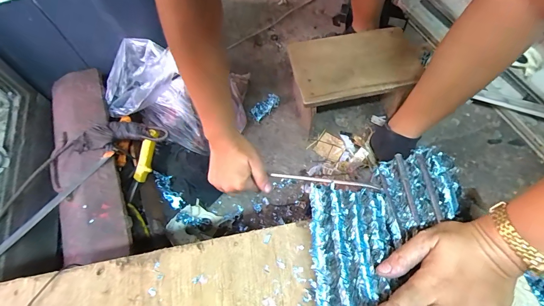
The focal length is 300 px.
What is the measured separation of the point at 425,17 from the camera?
94.8 cm

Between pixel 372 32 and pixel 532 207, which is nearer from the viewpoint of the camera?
pixel 532 207

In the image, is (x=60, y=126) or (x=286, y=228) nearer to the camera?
(x=286, y=228)

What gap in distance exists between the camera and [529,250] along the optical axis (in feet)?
0.796

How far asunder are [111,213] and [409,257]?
46.5 centimetres

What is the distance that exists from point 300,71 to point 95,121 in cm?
43.9

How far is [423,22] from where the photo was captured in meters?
0.943

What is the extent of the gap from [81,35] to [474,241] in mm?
781

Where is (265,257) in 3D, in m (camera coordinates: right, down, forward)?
(-0.007, 0.116, 0.335)

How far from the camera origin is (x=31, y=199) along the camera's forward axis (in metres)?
0.568

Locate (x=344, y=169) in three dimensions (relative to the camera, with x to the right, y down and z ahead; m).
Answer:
(0.163, 0.038, 0.684)

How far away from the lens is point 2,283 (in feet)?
1.075

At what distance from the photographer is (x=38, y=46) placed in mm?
616

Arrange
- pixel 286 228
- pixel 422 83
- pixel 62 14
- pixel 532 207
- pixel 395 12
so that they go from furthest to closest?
pixel 395 12 → pixel 62 14 → pixel 422 83 → pixel 286 228 → pixel 532 207

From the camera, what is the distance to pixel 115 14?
0.638 meters

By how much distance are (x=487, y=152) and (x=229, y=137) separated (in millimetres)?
653

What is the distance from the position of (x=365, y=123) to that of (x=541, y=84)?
48.5 centimetres

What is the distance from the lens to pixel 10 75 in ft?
1.964

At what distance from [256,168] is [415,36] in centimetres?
77.3

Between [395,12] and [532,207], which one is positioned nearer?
[532,207]

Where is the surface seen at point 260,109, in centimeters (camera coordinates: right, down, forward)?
(-3.0, -11.6, 80.2)

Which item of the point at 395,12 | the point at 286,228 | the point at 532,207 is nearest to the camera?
the point at 532,207

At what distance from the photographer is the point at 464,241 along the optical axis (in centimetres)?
26.8
